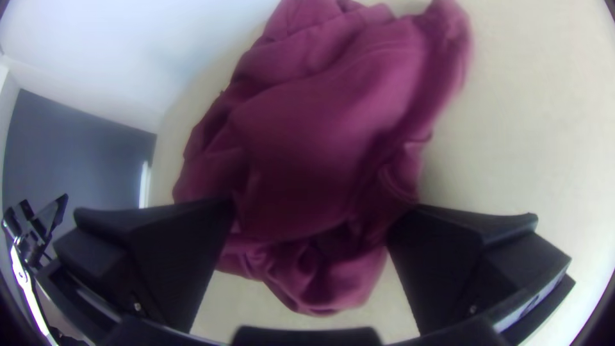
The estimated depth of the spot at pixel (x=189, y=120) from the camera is 37 centimetres.
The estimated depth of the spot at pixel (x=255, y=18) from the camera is 39 centimetres.
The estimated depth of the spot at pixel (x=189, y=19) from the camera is 37 centimetres.
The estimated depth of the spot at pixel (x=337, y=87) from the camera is 10 centimetres.
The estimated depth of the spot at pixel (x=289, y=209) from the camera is 10 centimetres.
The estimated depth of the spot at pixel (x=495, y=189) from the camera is 7 centimetres.
